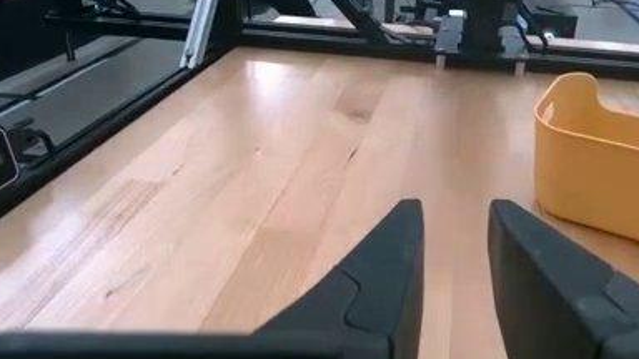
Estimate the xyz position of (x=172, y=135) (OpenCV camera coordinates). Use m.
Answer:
(-0.141, -0.044, 0.551)

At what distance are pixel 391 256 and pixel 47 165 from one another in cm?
47.5

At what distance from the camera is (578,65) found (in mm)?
726

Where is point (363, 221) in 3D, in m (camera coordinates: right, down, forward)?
(0.035, 0.032, 0.413)

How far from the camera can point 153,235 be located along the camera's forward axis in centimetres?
40.9

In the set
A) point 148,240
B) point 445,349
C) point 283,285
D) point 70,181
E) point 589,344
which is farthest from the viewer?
point 70,181

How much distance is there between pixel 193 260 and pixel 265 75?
0.376 metres

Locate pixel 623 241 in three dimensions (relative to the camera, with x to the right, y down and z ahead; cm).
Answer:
(23.4, 4.9, 39.1)

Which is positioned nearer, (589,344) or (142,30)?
(589,344)

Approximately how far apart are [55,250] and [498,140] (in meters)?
0.393

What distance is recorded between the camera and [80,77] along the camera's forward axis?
69.3 centimetres

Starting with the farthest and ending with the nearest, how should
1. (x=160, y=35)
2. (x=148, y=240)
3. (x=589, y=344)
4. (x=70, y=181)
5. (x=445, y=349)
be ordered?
(x=160, y=35)
(x=70, y=181)
(x=148, y=240)
(x=445, y=349)
(x=589, y=344)

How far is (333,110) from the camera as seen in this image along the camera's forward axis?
601mm

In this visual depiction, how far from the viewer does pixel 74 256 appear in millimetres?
393

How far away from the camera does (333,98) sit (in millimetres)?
631

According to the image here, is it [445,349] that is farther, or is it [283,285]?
[283,285]

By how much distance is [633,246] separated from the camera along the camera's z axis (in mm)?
383

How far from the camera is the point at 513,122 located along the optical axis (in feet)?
1.862

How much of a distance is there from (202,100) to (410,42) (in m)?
0.309

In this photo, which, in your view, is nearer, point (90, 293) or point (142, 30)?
point (90, 293)

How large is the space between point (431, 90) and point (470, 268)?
34.2cm

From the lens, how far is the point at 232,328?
0.328 meters

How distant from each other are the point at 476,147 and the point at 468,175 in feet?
0.189
